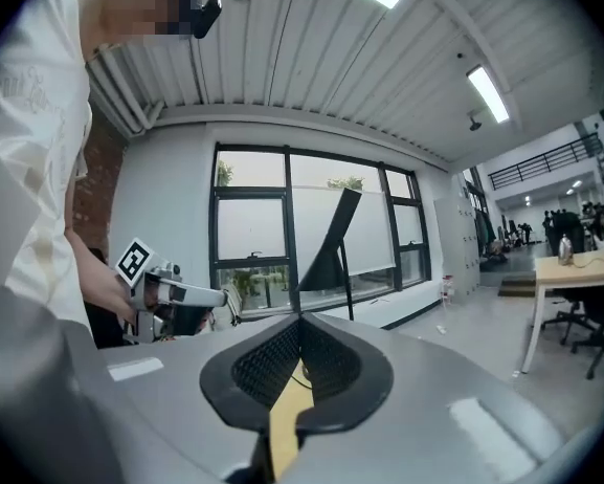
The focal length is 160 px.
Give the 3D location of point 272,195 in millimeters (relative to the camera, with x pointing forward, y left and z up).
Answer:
(1848, 355, 565)

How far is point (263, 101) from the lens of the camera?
1.45m

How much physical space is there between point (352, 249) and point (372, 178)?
51.40 inches

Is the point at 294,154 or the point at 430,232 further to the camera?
the point at 430,232

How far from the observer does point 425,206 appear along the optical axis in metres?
2.51

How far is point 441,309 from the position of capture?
75.43 inches

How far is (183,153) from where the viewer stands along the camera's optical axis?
136.5cm

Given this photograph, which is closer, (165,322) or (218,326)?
(165,322)

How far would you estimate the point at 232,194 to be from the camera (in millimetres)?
1709

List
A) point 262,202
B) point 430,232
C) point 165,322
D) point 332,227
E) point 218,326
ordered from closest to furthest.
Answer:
point 165,322, point 332,227, point 218,326, point 262,202, point 430,232

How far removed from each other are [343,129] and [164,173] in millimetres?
2237

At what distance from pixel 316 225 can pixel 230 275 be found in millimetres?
1207

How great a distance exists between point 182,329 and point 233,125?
209.4 centimetres

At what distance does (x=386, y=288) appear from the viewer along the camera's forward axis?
7.533ft

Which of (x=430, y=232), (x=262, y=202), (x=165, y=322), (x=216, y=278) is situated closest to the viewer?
(x=165, y=322)

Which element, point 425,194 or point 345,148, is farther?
point 425,194

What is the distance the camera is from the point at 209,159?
154.1 centimetres

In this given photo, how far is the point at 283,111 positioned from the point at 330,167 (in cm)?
101.5

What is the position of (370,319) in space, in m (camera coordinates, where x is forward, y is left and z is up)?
(1.725, -0.821, -0.934)

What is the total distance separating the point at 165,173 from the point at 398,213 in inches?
131.48

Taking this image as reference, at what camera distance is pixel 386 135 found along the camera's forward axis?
2.03 m

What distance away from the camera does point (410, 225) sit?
2.51 meters

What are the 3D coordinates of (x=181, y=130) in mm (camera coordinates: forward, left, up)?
(1359, 1440, 1323)
